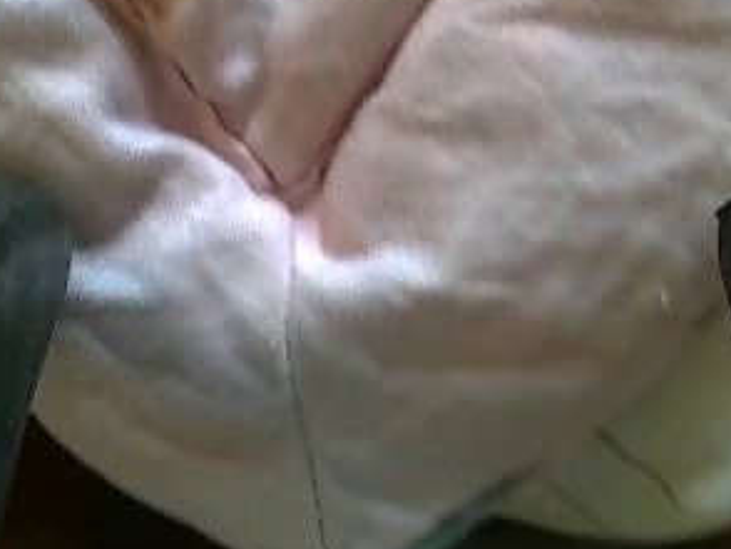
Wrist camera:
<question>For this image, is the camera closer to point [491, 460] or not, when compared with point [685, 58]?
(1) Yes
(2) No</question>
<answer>2</answer>
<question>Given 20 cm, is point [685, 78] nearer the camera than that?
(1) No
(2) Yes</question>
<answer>2</answer>
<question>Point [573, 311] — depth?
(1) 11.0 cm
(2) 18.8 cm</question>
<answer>1</answer>
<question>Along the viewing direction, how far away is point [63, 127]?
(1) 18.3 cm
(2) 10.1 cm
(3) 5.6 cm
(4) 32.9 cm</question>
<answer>2</answer>
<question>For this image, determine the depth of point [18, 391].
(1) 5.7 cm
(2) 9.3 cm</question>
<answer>2</answer>
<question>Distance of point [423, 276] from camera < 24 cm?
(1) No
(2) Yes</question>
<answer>2</answer>
